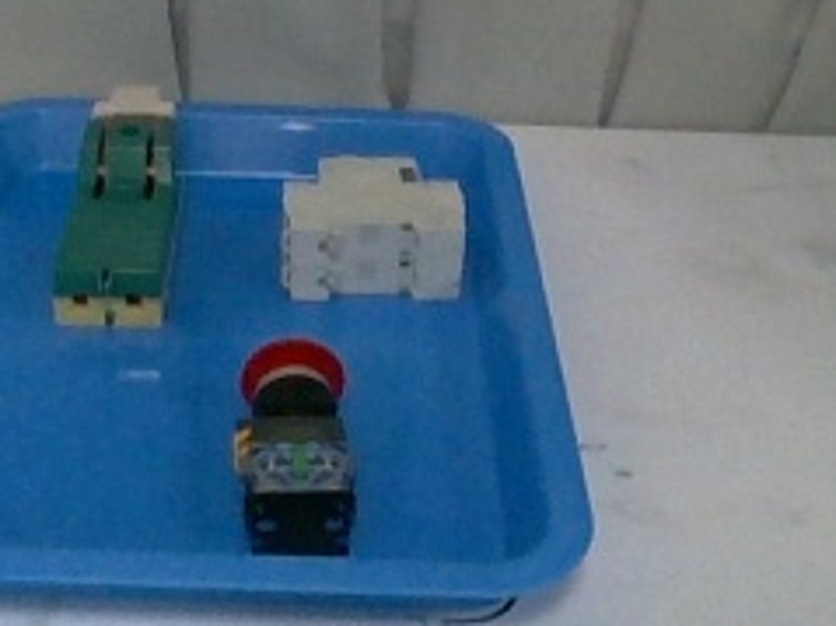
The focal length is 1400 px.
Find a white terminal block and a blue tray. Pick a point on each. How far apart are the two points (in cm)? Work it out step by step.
White terminal block: pixel (372, 225), depth: about 57.8 cm
Blue tray: pixel (43, 459), depth: about 50.2 cm
Offset across the image: about 14.8 cm
Depth offset = 57.8 - 50.2 = 7.6 cm
Total distance = sqrt(offset across the image^2 + depth offset^2) = sqrt(14.8^2 + 7.6^2) = 16.6 cm
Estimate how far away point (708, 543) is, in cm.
47.7
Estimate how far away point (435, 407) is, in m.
0.536
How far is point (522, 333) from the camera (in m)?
0.533
